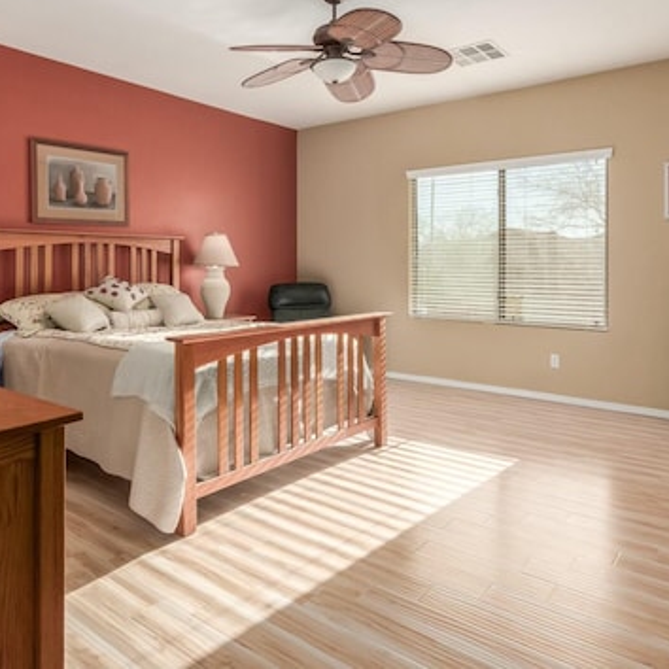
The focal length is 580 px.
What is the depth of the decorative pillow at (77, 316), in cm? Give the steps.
Endpoints: (45, 312), (106, 312)
Physical size: about 37.2 cm
Size in pixels = 106 - 45 = 61 px
Depth = focal length * physical size / size in pixels = 580 * 37.2 / 61 = 353.7 cm
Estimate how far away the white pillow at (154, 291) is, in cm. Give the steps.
Endpoints: (136, 292), (178, 289)
Physical size: about 30.5 cm
Size in pixels = sqrt((178 - 136)^2 + (292 - 289)^2) = 42 px
Depth = focal length * physical size / size in pixels = 580 * 30.5 / 42 = 421.2 cm
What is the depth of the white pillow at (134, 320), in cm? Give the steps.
Endpoints: (109, 321), (161, 317)
Physical size: about 34.7 cm
Size in pixels = sqrt((161 - 109)^2 + (321 - 317)^2) = 52 px
Depth = focal length * physical size / size in pixels = 580 * 34.7 / 52 = 387.0 cm
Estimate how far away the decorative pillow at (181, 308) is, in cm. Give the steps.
Endpoints: (151, 297), (204, 320)
Physical size: about 40.6 cm
Size in pixels = sqrt((204 - 151)^2 + (320 - 297)^2) = 58 px
Depth = focal length * physical size / size in pixels = 580 * 40.6 / 58 = 406.0 cm
